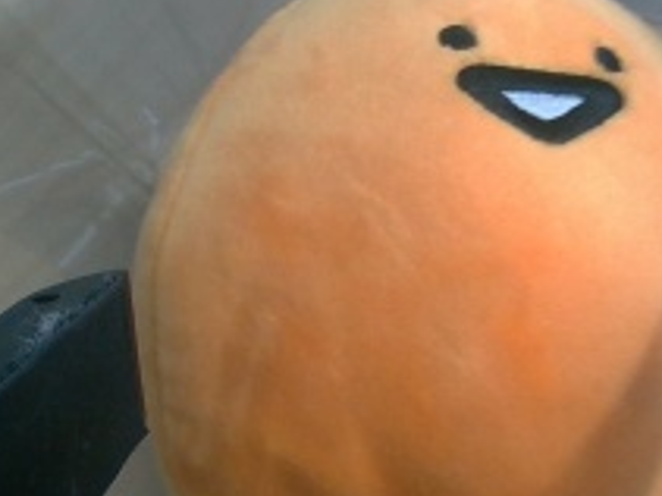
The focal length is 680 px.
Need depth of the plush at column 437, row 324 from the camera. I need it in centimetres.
Roughly 8.3 centimetres.
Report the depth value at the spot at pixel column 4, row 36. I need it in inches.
The spot at pixel column 4, row 36 sits about 9.4 inches away.
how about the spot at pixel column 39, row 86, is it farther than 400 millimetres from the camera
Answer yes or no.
no
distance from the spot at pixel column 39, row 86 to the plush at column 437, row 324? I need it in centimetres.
The distance is about 19.4 centimetres.
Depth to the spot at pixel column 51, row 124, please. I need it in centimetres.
Roughly 22.9 centimetres.
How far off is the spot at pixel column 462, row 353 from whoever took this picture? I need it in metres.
It's 0.082 metres away.
